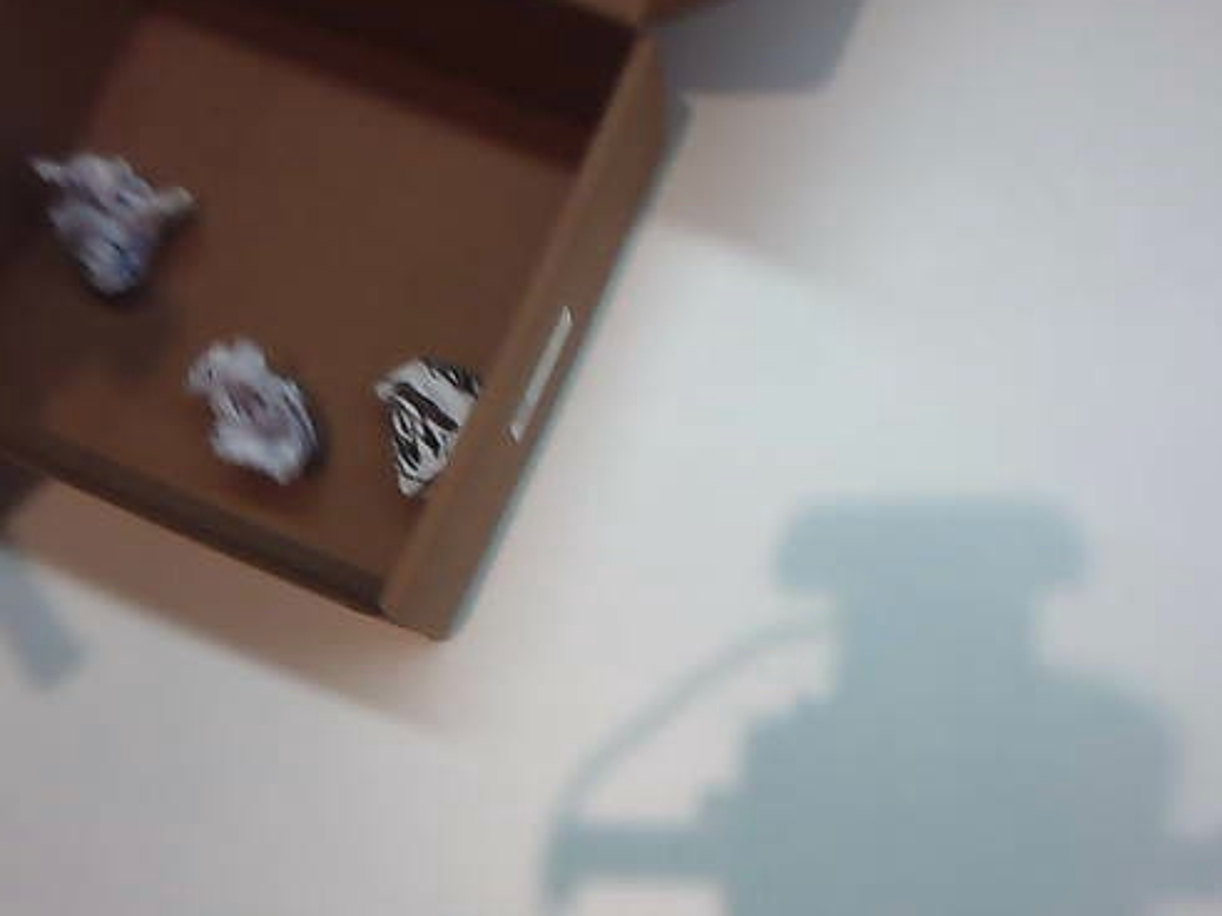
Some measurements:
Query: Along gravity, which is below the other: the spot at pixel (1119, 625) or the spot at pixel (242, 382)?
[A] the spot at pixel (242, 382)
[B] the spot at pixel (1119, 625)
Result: [B] the spot at pixel (1119, 625)
